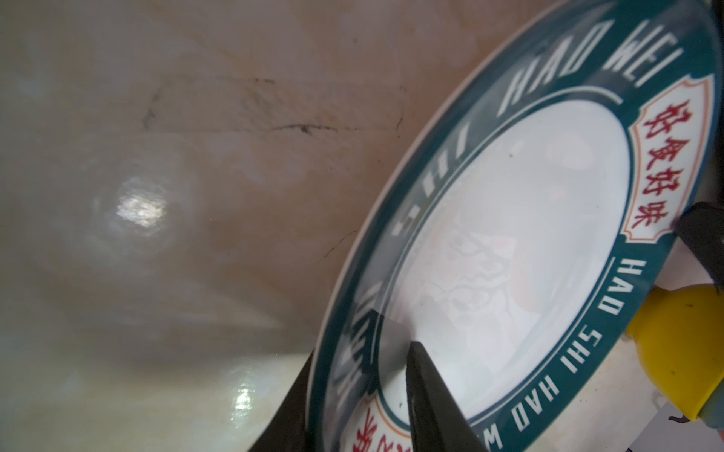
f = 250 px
How big a vertical shift, in the gripper's own frame, aims the gripper at the top plate @ 511,248?
1) down by 3 centimetres 2) up by 3 centimetres
Answer: 2) up by 3 centimetres
Lateral shift needed to align the end effector with the top plate @ 511,248?
1) right by 6 centimetres 2) left by 6 centimetres
Answer: 1) right by 6 centimetres
What distance is the top plate @ 511,248 from the camera at?
1) 10 centimetres 2) 5 centimetres
Answer: 1) 10 centimetres
